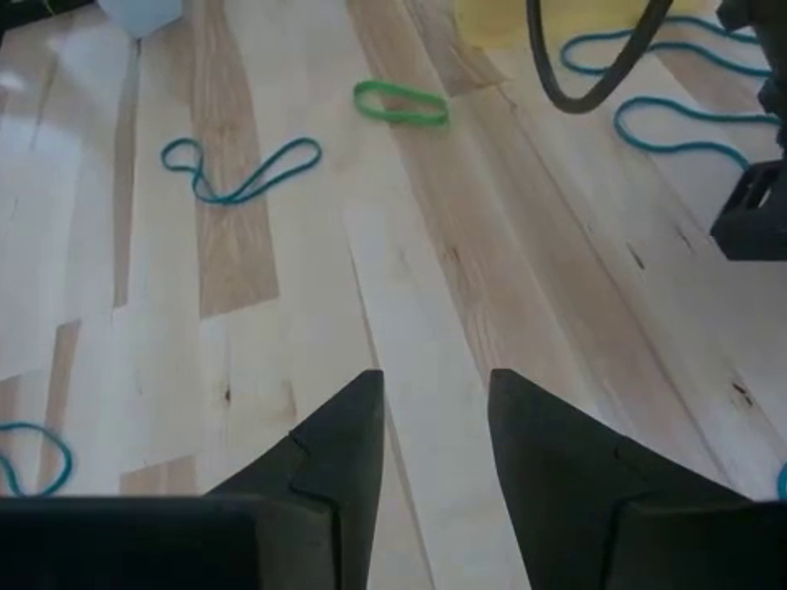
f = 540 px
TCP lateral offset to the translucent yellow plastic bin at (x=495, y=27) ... 6.4 centimetres to the right
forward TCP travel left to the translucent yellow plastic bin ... 31.3 centimetres
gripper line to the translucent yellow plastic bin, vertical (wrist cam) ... 10.3 centimetres up
